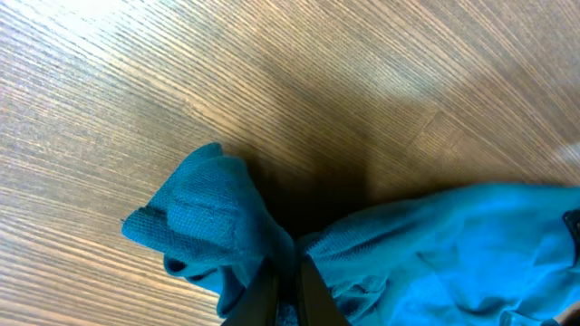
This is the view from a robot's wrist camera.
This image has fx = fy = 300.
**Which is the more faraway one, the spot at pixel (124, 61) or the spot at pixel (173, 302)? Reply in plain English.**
Probably the spot at pixel (173, 302).

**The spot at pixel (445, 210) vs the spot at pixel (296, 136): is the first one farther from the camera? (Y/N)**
Y

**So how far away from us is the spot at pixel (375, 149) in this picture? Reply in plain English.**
About 232 millimetres from the camera.

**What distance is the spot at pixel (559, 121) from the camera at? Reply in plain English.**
It's 264 millimetres away.

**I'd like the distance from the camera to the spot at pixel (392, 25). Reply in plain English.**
Approximately 192 millimetres.

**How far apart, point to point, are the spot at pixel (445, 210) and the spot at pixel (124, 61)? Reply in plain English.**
Just about 269 millimetres.

